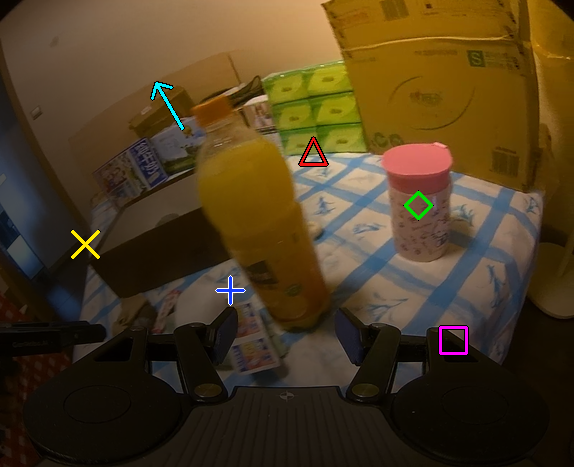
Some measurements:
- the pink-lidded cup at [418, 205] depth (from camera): 28.4 centimeters
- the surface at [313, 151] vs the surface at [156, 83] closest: The surface at [313, 151]
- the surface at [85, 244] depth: 241.7 centimeters
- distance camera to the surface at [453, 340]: 8.1 centimeters
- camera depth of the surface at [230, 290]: 41.9 centimeters
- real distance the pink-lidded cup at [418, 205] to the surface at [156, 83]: 192.0 centimeters
